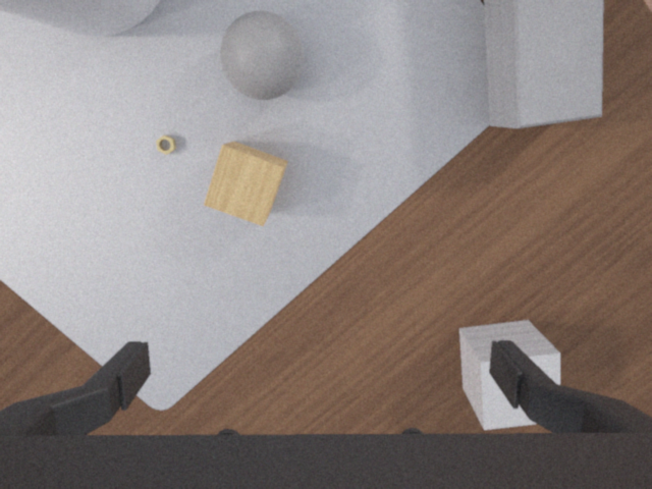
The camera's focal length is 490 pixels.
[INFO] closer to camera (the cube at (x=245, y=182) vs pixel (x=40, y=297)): The cube at (x=245, y=182)
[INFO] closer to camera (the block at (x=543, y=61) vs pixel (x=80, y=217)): The block at (x=543, y=61)
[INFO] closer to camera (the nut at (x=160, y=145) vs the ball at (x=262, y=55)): The ball
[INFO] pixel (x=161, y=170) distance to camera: 11.3 inches
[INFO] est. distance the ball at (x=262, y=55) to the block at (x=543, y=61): 5.3 inches
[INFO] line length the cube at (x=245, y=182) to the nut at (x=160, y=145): 2.5 inches
